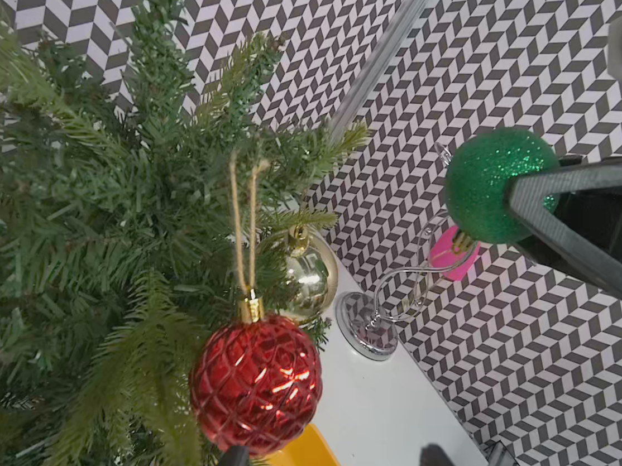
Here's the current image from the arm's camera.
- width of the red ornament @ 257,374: 52 mm
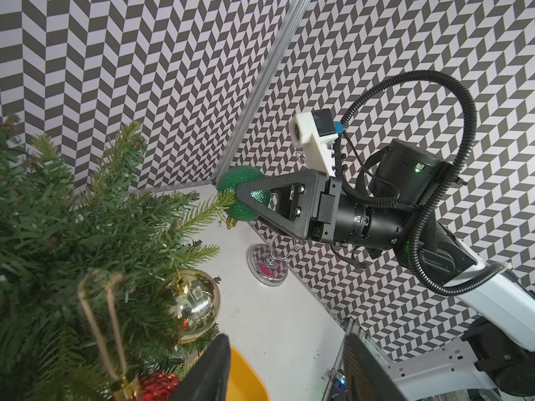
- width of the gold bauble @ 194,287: 39 mm
